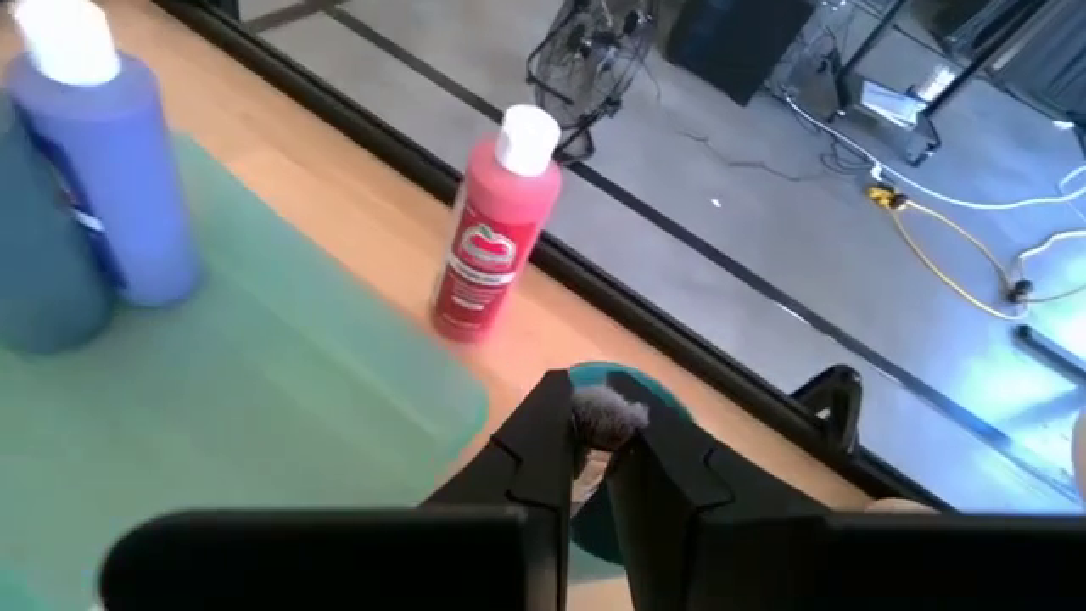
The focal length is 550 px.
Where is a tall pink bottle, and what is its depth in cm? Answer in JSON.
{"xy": [511, 187], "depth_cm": 27.0}
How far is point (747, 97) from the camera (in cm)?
258.8
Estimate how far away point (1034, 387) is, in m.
2.023
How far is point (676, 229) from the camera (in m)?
1.887
